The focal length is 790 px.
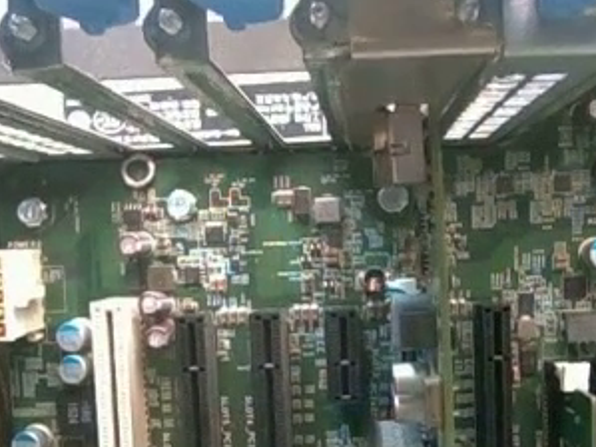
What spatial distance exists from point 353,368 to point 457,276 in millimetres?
38

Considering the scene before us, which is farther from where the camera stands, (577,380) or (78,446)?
(78,446)

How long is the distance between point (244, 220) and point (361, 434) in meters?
0.068

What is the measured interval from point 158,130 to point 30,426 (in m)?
0.096

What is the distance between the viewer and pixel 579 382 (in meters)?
0.192

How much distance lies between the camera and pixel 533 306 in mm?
213

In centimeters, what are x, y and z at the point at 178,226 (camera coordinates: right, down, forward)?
(-3.3, 0.1, 22.3)

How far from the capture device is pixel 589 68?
0.118 m

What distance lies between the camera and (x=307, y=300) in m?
0.219

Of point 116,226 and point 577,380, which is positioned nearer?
point 577,380

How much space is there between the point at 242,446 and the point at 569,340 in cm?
9.6

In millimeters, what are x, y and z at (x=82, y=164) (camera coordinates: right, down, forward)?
(-59, -16, 225)

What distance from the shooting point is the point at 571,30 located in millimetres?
108

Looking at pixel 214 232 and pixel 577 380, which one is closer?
pixel 577 380

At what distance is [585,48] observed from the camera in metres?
0.108

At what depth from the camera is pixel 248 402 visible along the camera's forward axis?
219mm

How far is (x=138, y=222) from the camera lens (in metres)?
0.223

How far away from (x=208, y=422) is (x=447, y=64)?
13.6 cm

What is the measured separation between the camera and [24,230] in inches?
8.88

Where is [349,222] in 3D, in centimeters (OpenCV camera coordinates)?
(1.5, 0.0, 21.9)

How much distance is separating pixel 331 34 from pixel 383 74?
1.5 cm
